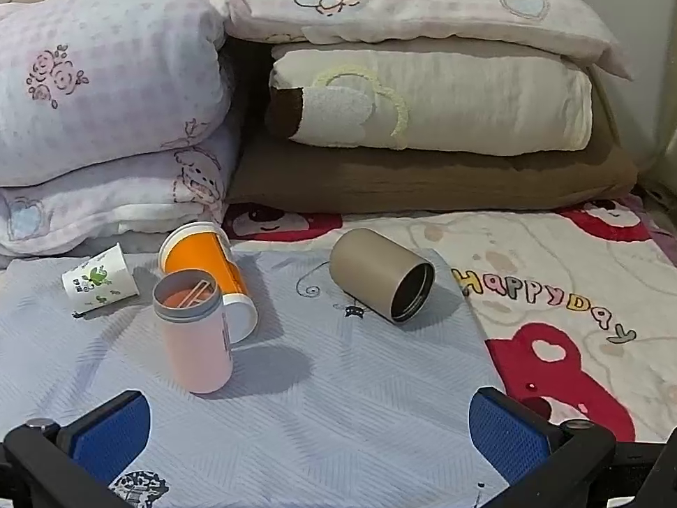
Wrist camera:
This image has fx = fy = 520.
Query: To slide the orange cup located at (198, 244) until it touches the taupe cup located at (380, 273), which way, left or right, must the orange cup located at (198, 244) be pushed as seen in the image?
Result: right
Query: Which should a helper touch first if told to work through the objects from right to left in this photo, the orange cup located at (198, 244) or the taupe cup located at (380, 273)?
Result: the taupe cup
